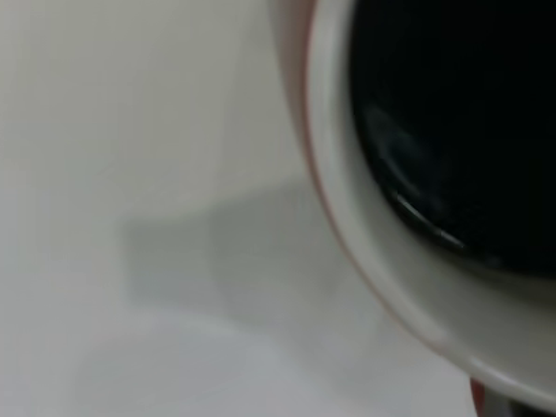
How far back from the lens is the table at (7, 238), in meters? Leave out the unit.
0.204
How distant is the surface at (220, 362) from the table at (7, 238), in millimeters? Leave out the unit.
61
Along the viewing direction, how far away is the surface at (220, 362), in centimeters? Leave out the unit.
21.1
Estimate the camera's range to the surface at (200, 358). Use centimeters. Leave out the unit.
21.1
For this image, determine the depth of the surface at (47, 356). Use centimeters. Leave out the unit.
21.4
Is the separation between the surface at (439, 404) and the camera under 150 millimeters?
No.
